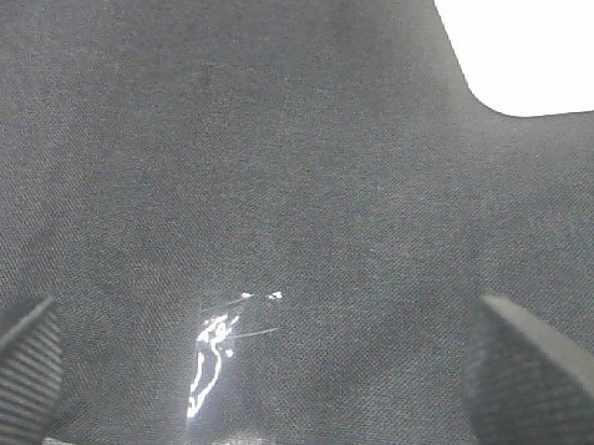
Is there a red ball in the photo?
No, there isn't.
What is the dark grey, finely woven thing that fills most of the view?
It is a piece of cloth.
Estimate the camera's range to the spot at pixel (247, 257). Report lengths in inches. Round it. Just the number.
14
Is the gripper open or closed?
The gripper is open, with its two fingers wide apart.
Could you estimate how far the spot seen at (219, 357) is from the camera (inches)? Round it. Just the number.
13
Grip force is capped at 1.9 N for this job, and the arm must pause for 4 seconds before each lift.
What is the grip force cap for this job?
1.9 N
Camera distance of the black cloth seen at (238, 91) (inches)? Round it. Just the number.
17
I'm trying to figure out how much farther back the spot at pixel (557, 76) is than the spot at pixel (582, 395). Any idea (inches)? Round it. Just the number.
14
